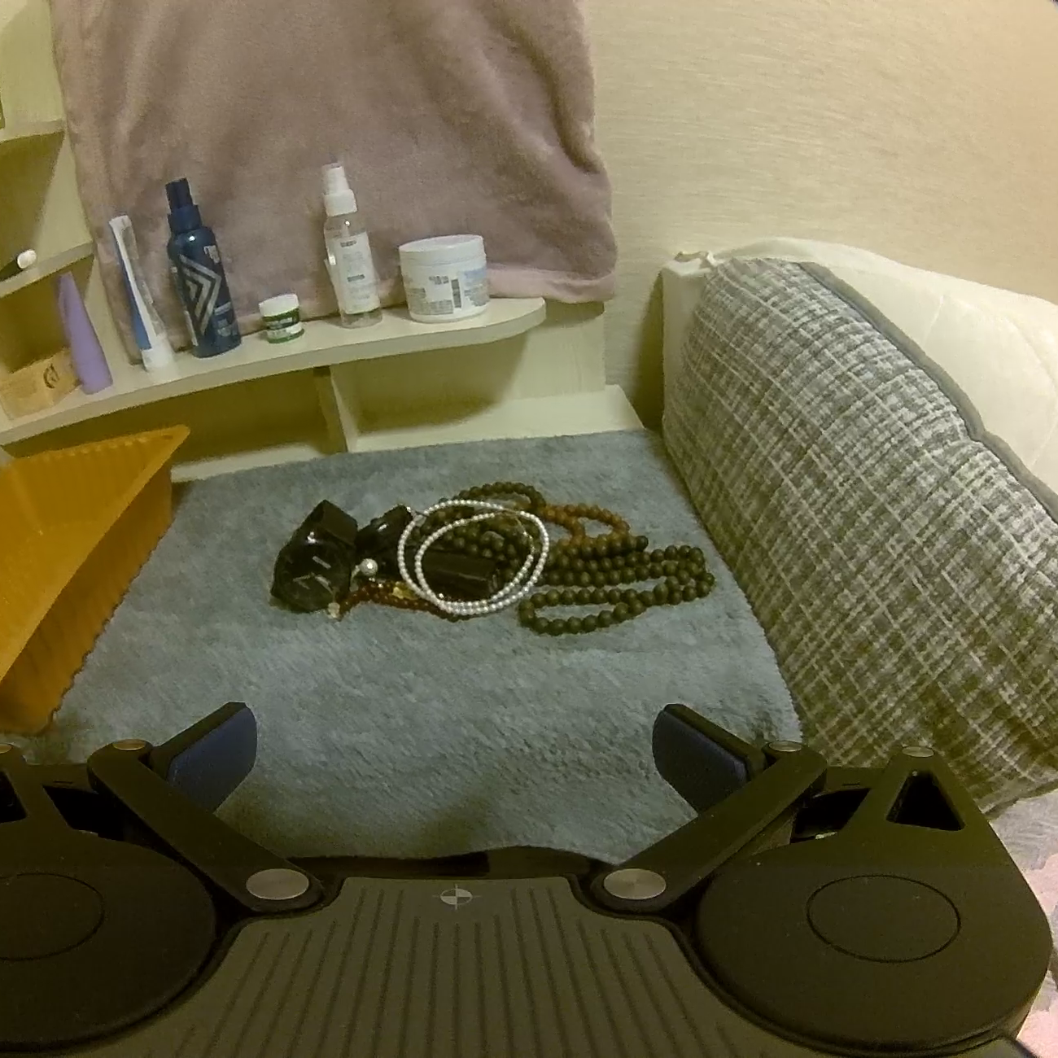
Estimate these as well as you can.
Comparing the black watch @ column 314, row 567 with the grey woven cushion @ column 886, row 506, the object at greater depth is the black watch.
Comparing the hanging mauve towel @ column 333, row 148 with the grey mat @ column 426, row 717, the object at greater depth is the hanging mauve towel.
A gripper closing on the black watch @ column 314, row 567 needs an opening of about four centimetres.
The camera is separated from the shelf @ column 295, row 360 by forty-two centimetres.
